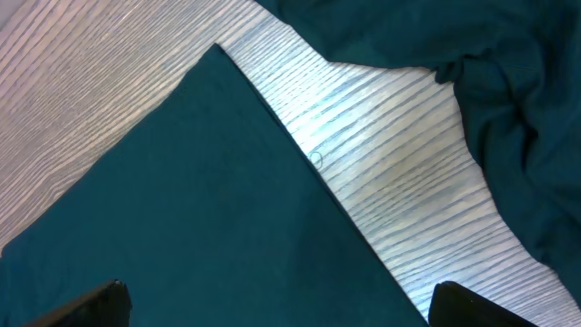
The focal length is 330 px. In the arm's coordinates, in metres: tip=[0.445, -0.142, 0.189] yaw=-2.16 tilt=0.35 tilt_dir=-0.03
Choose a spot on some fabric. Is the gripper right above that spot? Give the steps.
Fabric: pixel (514, 49)
Going straight down, the gripper lands at: (322, 190)
Offset right in the image ≈ 0.129 m
Offset up in the image ≈ 0.106 m
Image right, in the arm's axes = (cos(yaw), sin(yaw)) = (cos(-2.16), sin(-2.16)) = (-0.556, -0.831)
Image up, in the arm's axes = (-sin(yaw), cos(yaw)) = (0.831, -0.556)
Move = offset right * image right + offset up * image up = 0.129 * (-0.556, -0.831) + 0.106 * (0.831, -0.556) = (0.016, -0.166) m
Goal = tip + move = (0.445, -0.142) + (0.016, -0.166) = (0.461, -0.308) m
Distance to move = sqrt(0.016^2 + (-0.166)^2) = 0.167 m
Lined up (within 0.02 m)? 0.167 >= 0.02, so no
